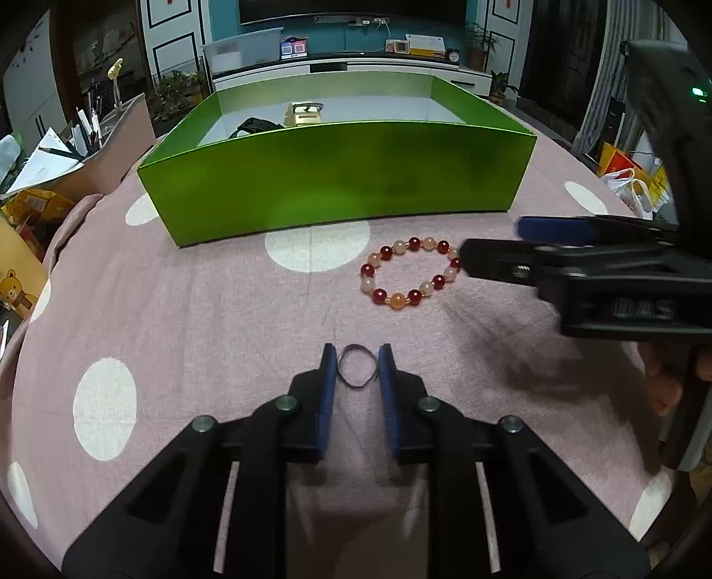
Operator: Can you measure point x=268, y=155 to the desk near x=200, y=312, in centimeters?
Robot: Approximately 10.0 centimeters.
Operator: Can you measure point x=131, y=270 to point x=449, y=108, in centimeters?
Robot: Approximately 35.8 centimeters.
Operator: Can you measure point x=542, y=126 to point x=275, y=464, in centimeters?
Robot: Approximately 290.8 centimeters.
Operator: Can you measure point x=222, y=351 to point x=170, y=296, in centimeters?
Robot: Approximately 6.1 centimeters.
